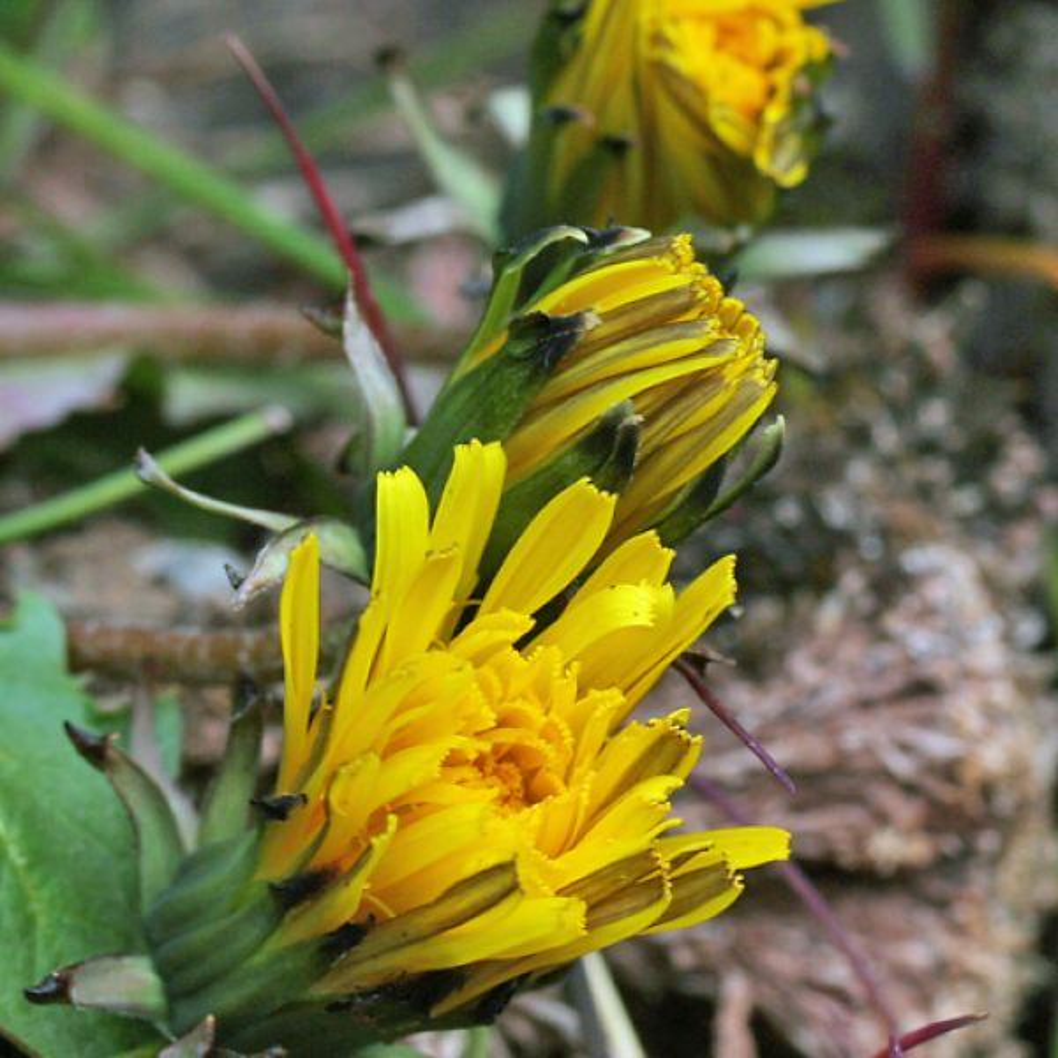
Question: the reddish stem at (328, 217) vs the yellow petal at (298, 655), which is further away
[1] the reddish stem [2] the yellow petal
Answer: [1]

